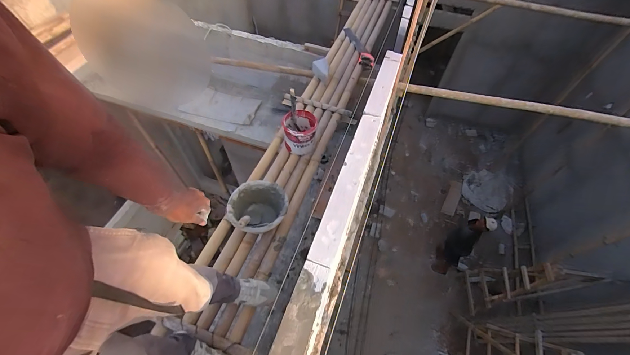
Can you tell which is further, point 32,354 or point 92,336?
point 92,336

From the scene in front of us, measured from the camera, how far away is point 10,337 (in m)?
0.242

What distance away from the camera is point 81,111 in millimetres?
297

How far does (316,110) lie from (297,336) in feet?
4.520

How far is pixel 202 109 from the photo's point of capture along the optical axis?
8.238 feet

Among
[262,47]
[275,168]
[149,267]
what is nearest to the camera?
[149,267]

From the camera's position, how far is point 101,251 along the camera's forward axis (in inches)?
18.64

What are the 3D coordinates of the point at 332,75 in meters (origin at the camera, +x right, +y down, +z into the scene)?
(0.127, -0.754, 2.043)

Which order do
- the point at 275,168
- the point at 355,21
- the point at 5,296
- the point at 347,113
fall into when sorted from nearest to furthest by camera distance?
the point at 5,296, the point at 275,168, the point at 347,113, the point at 355,21

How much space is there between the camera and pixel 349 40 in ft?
7.023

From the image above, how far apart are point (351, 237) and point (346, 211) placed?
648 mm

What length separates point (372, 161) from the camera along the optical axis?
1714 millimetres

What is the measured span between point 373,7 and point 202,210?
2541 millimetres

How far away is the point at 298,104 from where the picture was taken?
1.744 m

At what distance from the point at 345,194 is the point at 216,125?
6.438ft

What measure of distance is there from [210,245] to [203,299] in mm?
576

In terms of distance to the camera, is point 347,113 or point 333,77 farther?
point 333,77

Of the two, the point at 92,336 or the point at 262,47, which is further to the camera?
the point at 262,47

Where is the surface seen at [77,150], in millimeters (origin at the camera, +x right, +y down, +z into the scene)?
(-294, -34, 341)

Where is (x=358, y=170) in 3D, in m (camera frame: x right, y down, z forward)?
(0.140, -0.021, 0.882)

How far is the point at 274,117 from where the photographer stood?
100.01 inches

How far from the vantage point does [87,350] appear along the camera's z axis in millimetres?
424

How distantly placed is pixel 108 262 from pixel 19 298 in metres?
0.250
